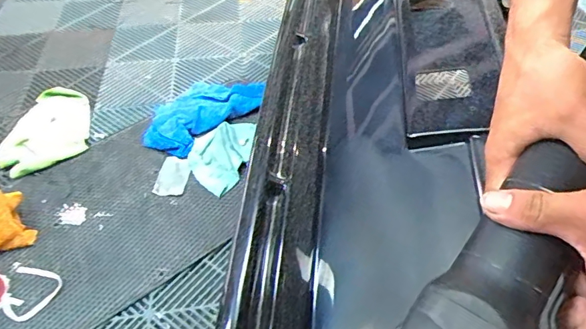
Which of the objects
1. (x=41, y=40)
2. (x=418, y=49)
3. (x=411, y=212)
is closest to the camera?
(x=411, y=212)

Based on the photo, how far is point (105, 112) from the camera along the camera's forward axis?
124.8 centimetres

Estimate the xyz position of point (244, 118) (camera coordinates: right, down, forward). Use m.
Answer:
(-0.120, -0.115, 1.153)

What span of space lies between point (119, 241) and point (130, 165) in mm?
212

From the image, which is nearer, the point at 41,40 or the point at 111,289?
the point at 111,289

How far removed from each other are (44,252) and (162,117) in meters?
0.392

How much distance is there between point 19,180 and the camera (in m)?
1.107

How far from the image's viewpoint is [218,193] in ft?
3.338

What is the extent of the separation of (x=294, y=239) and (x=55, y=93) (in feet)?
3.743

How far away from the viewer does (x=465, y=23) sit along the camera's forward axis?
0.570 metres

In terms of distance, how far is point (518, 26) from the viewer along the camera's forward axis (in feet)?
0.996

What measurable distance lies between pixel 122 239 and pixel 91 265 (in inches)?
2.85

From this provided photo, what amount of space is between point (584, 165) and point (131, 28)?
4.747 feet

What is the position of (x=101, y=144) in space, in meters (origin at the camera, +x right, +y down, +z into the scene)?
(-0.469, -0.050, 1.159)

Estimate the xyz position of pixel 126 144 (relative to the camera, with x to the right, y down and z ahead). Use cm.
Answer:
(-40.7, -5.0, 115.7)

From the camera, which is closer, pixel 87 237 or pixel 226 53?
pixel 87 237

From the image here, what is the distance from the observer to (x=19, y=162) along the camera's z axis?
3.759 ft

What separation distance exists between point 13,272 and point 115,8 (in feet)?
3.071

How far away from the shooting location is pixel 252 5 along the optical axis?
1507 mm

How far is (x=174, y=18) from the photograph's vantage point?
4.867ft

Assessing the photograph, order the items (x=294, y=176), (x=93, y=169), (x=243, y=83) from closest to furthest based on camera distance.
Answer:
(x=294, y=176) < (x=93, y=169) < (x=243, y=83)

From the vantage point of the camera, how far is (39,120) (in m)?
1.254

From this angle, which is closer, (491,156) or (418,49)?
(491,156)
